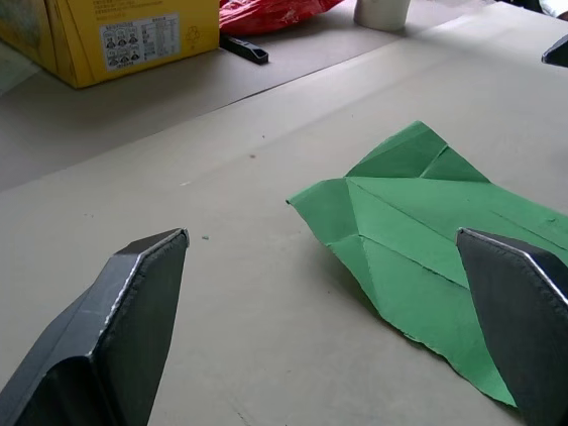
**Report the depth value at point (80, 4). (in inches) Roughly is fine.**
10 inches

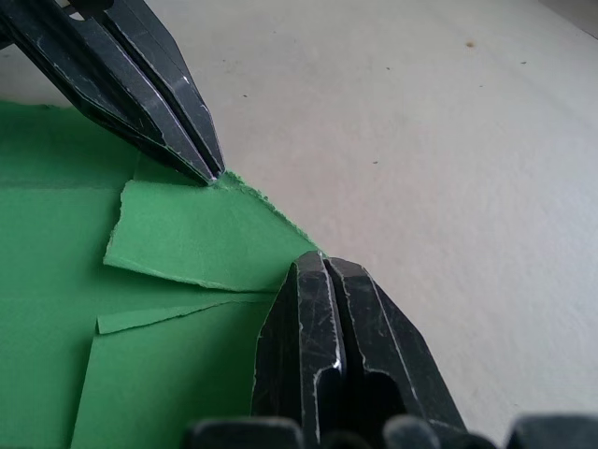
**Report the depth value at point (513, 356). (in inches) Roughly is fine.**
4 inches

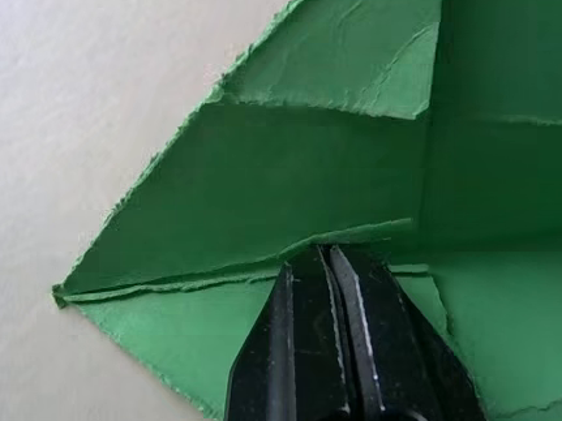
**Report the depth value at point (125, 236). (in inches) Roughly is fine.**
4 inches

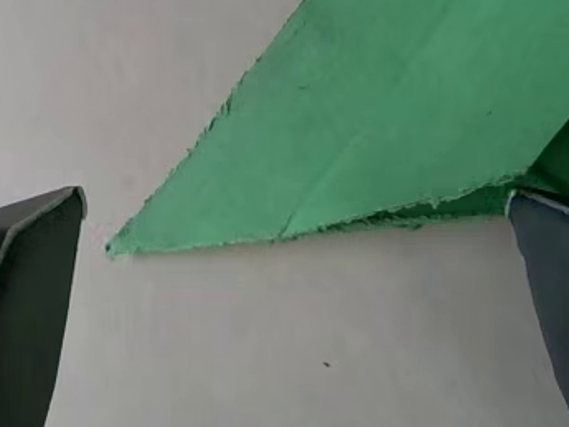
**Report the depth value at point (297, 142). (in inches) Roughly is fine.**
5 inches

